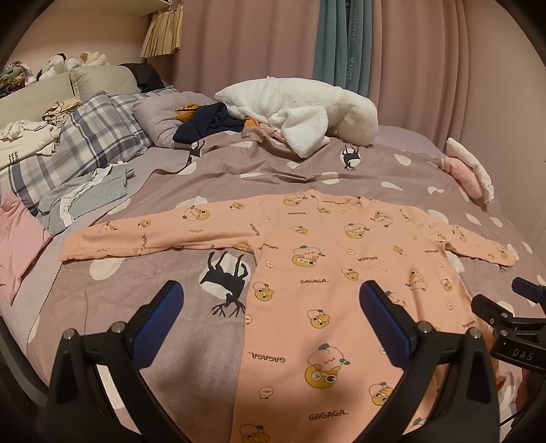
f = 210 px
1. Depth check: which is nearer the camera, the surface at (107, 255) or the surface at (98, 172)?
surface at (107, 255)
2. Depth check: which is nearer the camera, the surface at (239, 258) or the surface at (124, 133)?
surface at (239, 258)
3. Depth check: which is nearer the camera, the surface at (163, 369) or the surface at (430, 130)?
surface at (163, 369)
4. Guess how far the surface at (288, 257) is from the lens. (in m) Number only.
0.285
